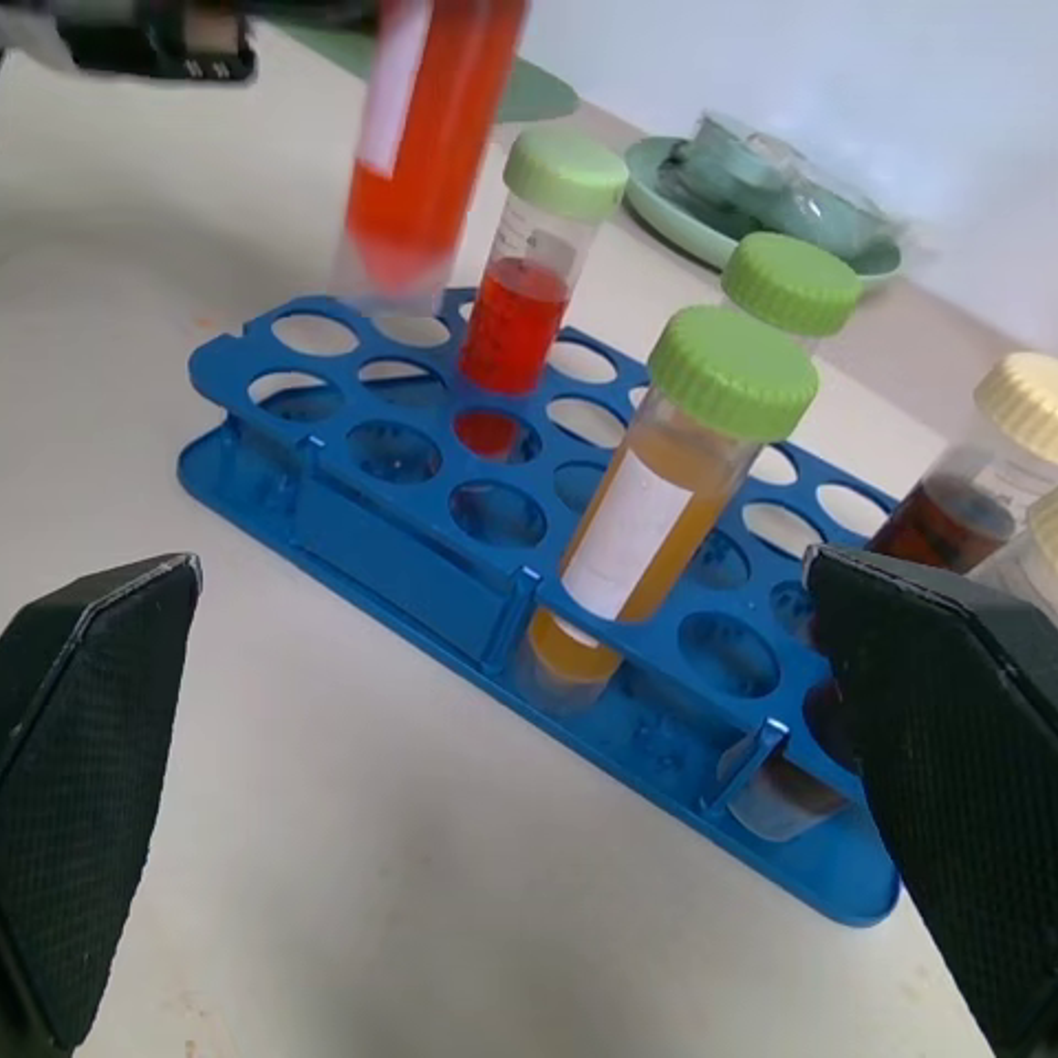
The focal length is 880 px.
1. How far should the jaws open to grab the green cap at (732, 373)? Tell me briefly.
Around 32 mm across.
2. If I'm looking through this camera, how far away is the green cap at (732, 373)? Tell me briefly.
Close to 170 mm.
